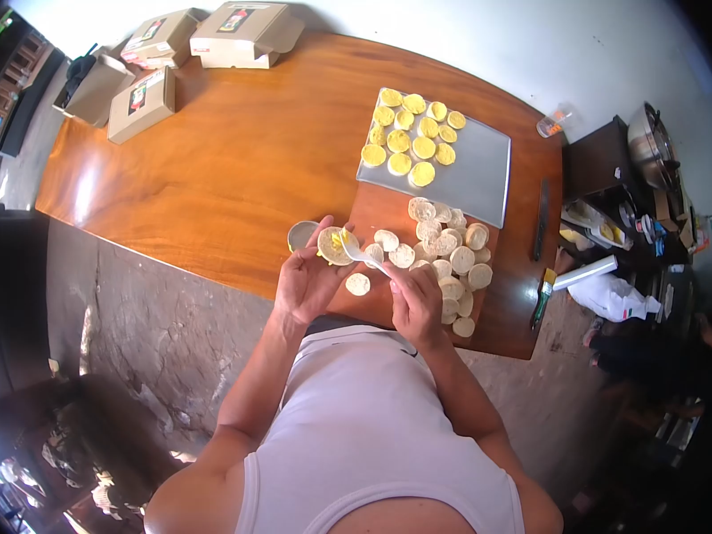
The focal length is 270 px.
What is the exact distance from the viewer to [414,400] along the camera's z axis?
0.331m

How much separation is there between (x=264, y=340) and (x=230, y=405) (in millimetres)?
124

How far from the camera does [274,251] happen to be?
0.688 m

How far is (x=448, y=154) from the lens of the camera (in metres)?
0.711

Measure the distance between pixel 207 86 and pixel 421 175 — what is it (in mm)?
758

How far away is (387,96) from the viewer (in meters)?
0.693

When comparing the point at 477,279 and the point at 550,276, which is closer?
the point at 477,279

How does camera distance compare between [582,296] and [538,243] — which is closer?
[538,243]

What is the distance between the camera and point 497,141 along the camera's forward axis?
2.422ft

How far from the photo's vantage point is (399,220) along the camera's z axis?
27.25 inches

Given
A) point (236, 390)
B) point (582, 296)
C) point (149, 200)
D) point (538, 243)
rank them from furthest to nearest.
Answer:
1. point (582, 296)
2. point (538, 243)
3. point (149, 200)
4. point (236, 390)

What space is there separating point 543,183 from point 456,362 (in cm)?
73.2

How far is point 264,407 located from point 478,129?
92.0 cm

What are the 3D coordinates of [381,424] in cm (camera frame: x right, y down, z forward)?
(3.0, 16.8, 25.8)

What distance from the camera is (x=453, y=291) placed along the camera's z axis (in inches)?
26.12

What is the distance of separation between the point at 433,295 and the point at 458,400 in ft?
0.621

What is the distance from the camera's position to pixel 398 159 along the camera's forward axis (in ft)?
2.303

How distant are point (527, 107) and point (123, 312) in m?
2.549

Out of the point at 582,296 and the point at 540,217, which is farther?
the point at 582,296

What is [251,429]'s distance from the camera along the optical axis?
0.344 metres

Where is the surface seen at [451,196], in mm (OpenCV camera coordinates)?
(269, -195, 720)

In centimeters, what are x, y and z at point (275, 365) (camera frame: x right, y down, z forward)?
(-11.6, 14.4, 37.1)

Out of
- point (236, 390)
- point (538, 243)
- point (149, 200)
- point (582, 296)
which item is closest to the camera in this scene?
point (236, 390)
